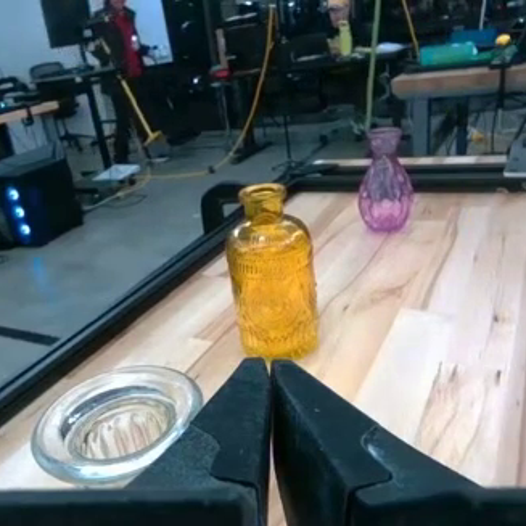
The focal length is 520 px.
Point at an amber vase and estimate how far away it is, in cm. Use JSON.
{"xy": [269, 240], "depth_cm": 36.6}
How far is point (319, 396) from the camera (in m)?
0.09
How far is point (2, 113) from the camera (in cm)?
338.0
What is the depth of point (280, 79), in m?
4.88
